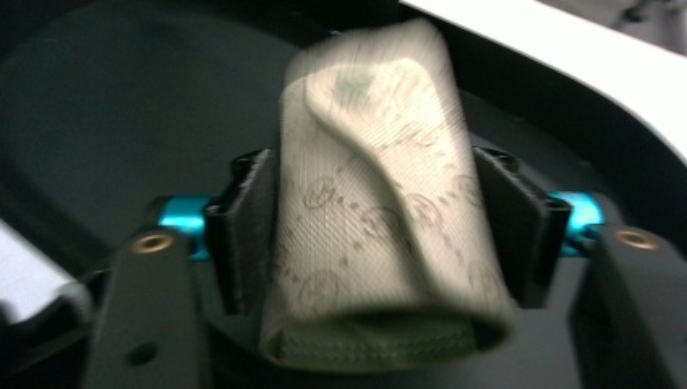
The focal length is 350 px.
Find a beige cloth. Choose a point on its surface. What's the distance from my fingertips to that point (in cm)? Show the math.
Where the fingertips would meet: pixel (370, 214), depth ≈ 11.2 cm
Beige cloth: pixel (388, 295), depth ≈ 7.1 cm
Forward = object depth − fingertip depth = 7.1 − 11.2 = -4.1 cm
Right of the fingertips ≈ 0.0 cm
Down from the fingertips ≈ 1.4 cm
Total distance = √(forward² + right² + down²) = √((-4.1)² + 0.0² + 1.4²) = 4.3 cm
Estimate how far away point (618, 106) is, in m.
0.13
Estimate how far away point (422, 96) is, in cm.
8.9
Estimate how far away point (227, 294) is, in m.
0.08
